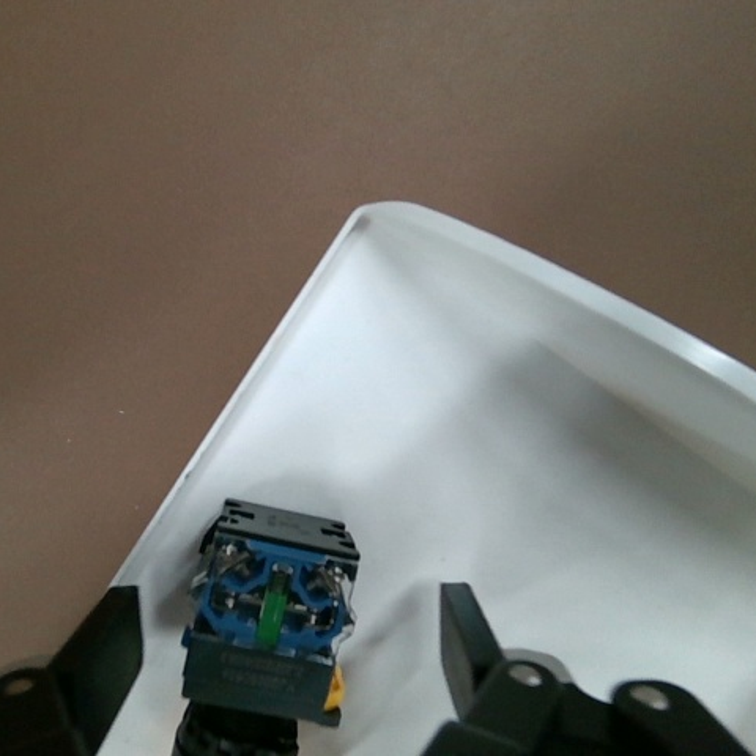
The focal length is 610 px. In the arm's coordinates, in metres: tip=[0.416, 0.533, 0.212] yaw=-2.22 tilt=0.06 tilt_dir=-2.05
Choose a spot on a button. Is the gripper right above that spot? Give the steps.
Button: at (270, 607)
Where the gripper would land: (289, 602)
Error right in the image: about -0.003 m
Error up in the image: about 0.016 m
Image right, in the arm's axes = (cos(yaw), sin(yaw)) = (cos(-2.22), sin(-2.22)) = (-0.605, -0.797)
Image up, in the arm's axes = (-sin(yaw), cos(yaw)) = (0.797, -0.605)
Move = error right * image right + error up * image up = -0.003 * (-0.605, -0.797) + 0.016 * (0.797, -0.605) = (0.015, -0.007) m
Target = tip + move = (0.416, 0.533) + (0.015, -0.007) = (0.431, 0.526) m
Distance to move = sqrt(0.015^2 + (-0.007)^2) = 0.017 m
Lined up (within 0.02 m)? 0.017 < 0.02, so yes
